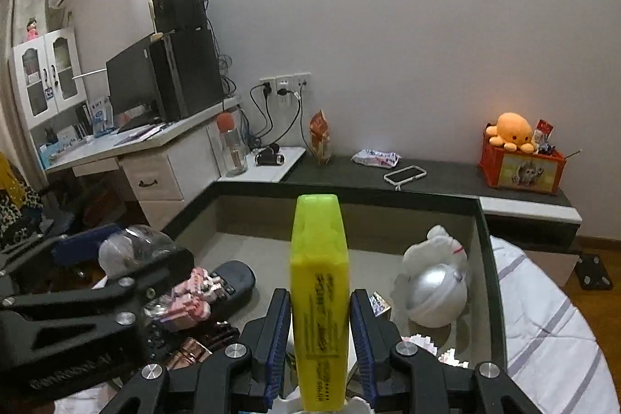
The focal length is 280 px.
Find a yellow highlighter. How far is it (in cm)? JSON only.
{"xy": [319, 251], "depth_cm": 10.6}
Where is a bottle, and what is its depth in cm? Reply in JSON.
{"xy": [233, 149], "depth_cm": 104.2}
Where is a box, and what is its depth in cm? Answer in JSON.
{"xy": [516, 169], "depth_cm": 80.3}
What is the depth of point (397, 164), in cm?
107.8
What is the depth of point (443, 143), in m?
1.046
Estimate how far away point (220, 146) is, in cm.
108.2
